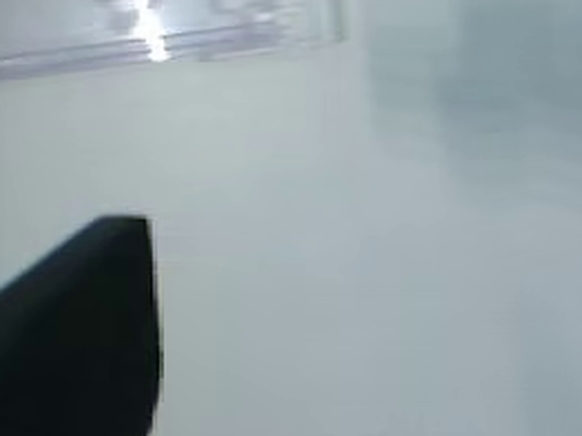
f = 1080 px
**please estimate depth for the spot at column 191, row 240
Tell me briefly.**
The spot at column 191, row 240 sits about 30.0 cm away.

**Distance from the spot at column 401, row 417 to the spot at column 386, row 313? Tell me briefly.**
About 2.9 cm, straight-line.

**What distance is the spot at column 85, row 220 from the camera at? Tell me briefly.**
I'd say 30.3 cm.

**depth of the spot at column 386, row 313
Tell me briefly.**
I'd estimate 29.8 cm.

**Find the distance between the spot at column 401, row 417 and the camera. Tell me briefly.**
That's 30.4 cm.

**Are the camera and the spot at column 151, row 189 separated by more than 50 cm? Reply YES or NO.**
NO.

